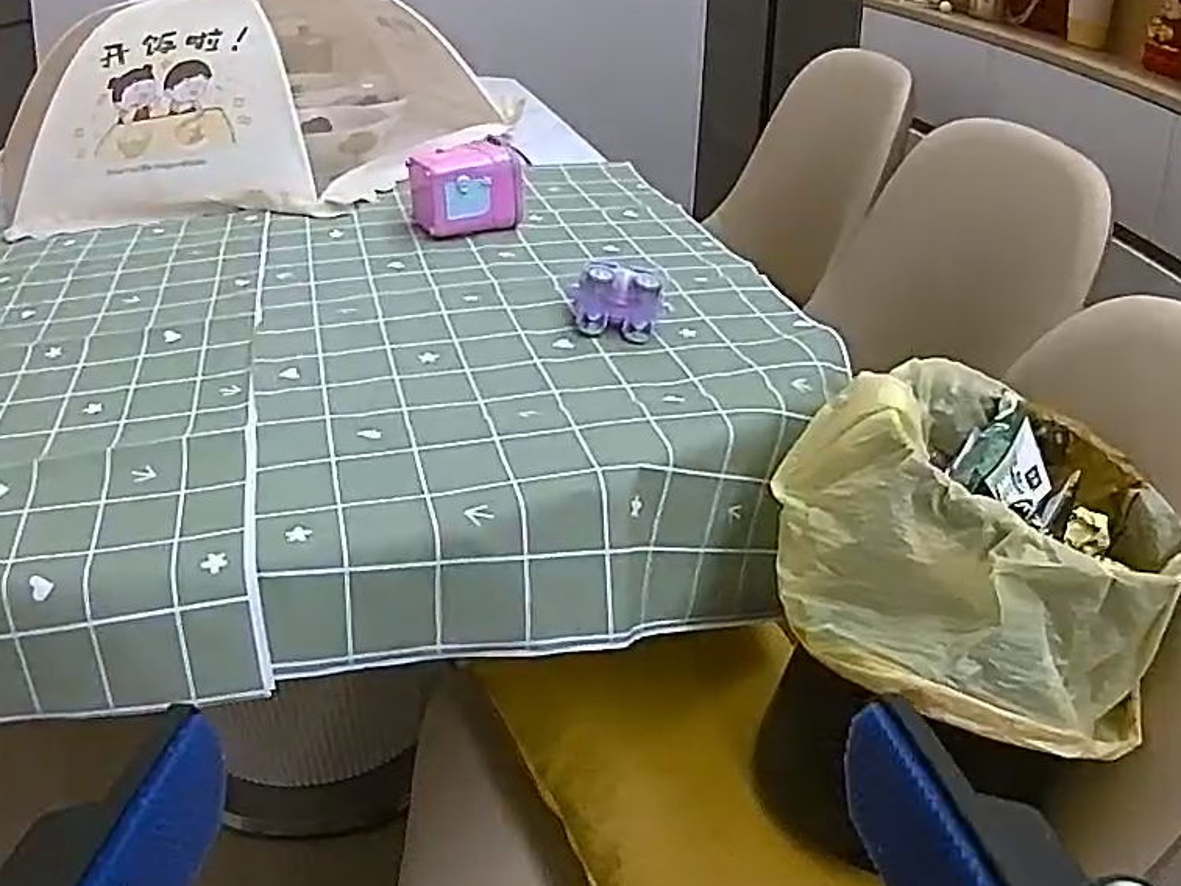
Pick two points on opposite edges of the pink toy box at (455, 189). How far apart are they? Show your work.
Physical size ~ 10.8 cm
Opposite edges: (407, 196), (522, 180)
Apparent size = sqrt((522 - 407)**2 + (196 - 180)**2) = 116 px
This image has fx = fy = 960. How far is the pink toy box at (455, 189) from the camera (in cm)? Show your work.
Depth = focal length * physical size / apparent size = 960 * 10.8 / 116 = 89.4 cm
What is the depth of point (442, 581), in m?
0.515
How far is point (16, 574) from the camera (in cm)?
46.8
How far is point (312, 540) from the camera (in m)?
0.500
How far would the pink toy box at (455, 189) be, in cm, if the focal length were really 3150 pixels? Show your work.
Depth = focal length * physical size / apparent size = 3150 * 10.8 / 116 = 293.3 cm
